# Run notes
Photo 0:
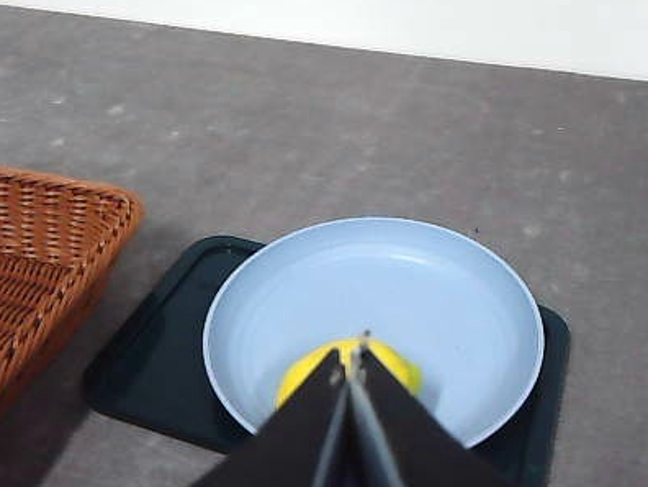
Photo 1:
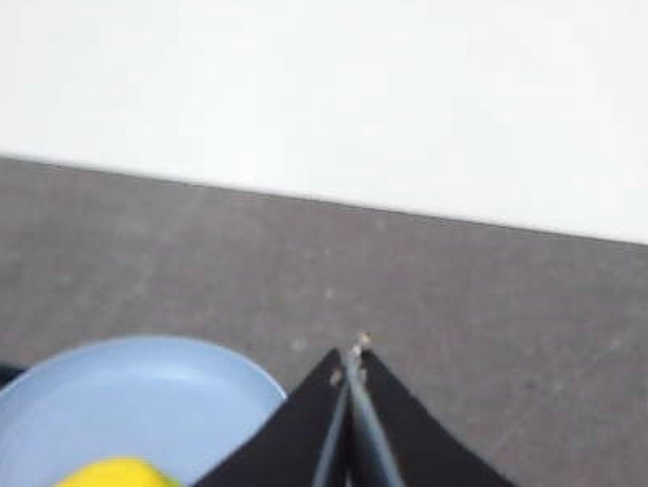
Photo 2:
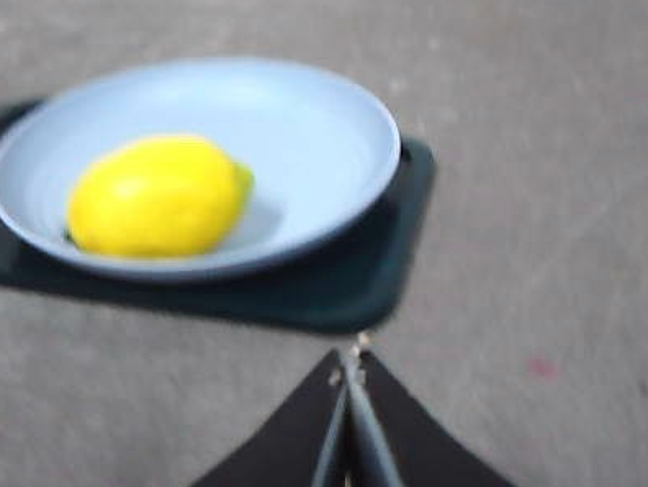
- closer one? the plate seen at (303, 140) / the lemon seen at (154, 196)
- The lemon.
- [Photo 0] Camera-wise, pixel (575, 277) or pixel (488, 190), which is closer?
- Pixel (575, 277).
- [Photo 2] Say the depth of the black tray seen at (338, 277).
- 32.5 cm.
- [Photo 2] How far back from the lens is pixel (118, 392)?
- 28.1 cm.
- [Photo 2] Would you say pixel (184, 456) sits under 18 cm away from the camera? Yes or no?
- No.
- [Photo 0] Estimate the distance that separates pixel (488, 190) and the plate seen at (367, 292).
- 16.4 cm.
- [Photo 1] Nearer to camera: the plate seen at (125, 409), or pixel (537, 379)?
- The plate seen at (125, 409).
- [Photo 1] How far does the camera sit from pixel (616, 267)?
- 75.5 cm.
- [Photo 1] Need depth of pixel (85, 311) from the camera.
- 60.8 cm.
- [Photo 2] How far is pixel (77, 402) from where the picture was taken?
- 27.8 cm.
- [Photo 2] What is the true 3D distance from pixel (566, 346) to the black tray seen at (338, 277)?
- 10.0 cm.
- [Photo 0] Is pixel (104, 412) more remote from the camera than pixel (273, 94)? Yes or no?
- No.
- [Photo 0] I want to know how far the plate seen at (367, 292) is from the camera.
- 48.3 cm.
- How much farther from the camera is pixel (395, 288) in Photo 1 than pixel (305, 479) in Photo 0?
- 59.8 cm.
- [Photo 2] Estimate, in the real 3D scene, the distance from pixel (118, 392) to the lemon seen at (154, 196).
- 7.7 cm.
